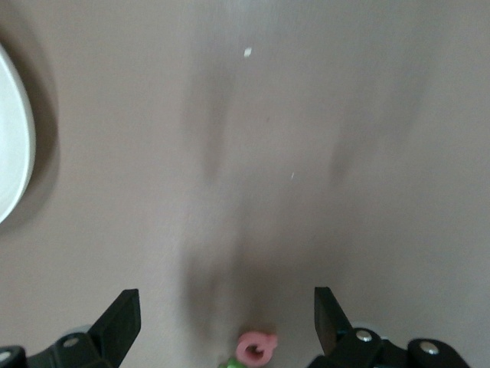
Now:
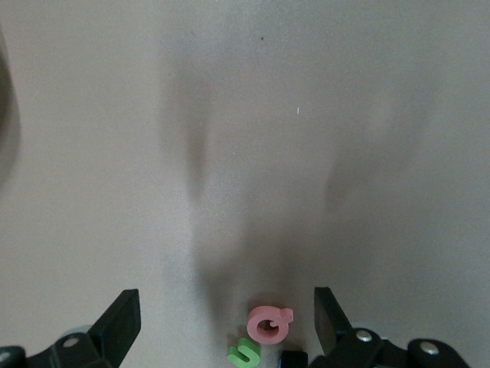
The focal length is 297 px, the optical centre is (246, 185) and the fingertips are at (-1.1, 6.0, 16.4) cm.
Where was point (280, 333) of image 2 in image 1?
[265, 357]
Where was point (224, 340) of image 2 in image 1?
[215, 361]
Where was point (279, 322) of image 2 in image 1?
[265, 346]
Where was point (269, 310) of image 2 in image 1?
[257, 335]
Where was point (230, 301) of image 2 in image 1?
[221, 322]
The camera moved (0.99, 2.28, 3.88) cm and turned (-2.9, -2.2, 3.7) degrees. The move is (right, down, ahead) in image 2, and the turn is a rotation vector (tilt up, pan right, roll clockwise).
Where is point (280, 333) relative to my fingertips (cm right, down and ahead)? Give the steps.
Match in image 1: (265, 357)
Lens distortion: small
Without the rotation = (265, 357) rotated by (2.9, 2.2, -3.7) degrees = (286, 336)
Parallax in x = 286 - 280 = 6 px, too small to triangulate
Depth ≈ 24.2 cm
Right of the camera = (x - centre x) * depth / focal length = (280 - 246) * 24.2 / 297 = 2.8 cm
Down from the camera = (y - centre y) * depth / focal length = (333 - 185) * 24.2 / 297 = 12.1 cm
From the fingertips = (right, down, depth) - fingertips = (2.8, 12.1, 24.2) - (-1.1, 6.0, 16.4) = (3.9, 6.1, 7.8) cm
Between the fingers? no
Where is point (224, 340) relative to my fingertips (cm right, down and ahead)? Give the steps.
Match in image 1: (215, 361)
Lens distortion: small, but the shift is too small to rely on once the turn is undone
Depth ≈ 25.7 cm
Right of the camera ≈ -1.9 cm
Down from the camera ≈ 13.6 cm
From the fingertips = (right, down, depth) - fingertips = (-1.9, 13.6, 25.7) - (-1.1, 6.0, 16.4) = (-0.8, 7.6, 9.3) cm
Between the fingers? no
